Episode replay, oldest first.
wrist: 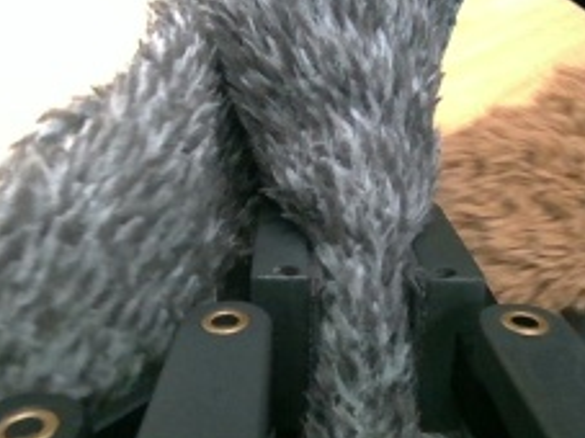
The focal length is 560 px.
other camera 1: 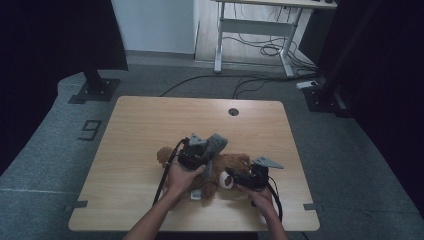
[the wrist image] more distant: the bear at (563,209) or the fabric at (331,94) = bear
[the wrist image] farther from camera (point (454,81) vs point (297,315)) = point (454,81)
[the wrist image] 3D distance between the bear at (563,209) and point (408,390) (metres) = 0.099
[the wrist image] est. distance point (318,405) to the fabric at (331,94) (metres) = 0.047
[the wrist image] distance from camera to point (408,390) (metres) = 0.080
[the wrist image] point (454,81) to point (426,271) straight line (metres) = 0.286
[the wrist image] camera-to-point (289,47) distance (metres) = 0.089
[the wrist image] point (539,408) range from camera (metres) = 0.057
